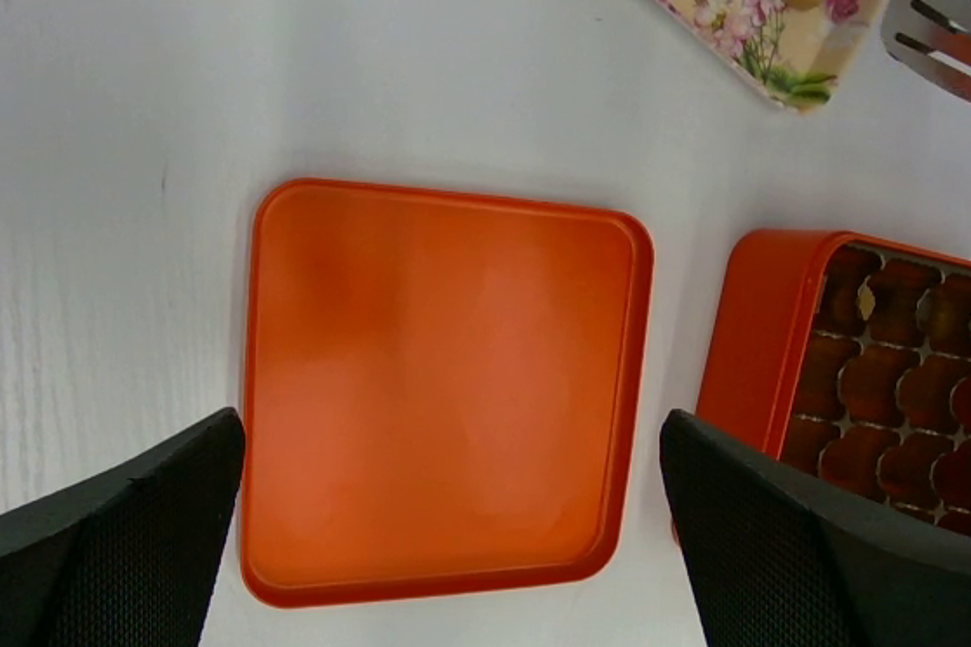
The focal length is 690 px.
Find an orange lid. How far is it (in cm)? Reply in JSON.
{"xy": [448, 340], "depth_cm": 31.0}
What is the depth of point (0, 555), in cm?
7.5
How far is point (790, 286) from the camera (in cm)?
31.5
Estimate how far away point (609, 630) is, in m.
0.372
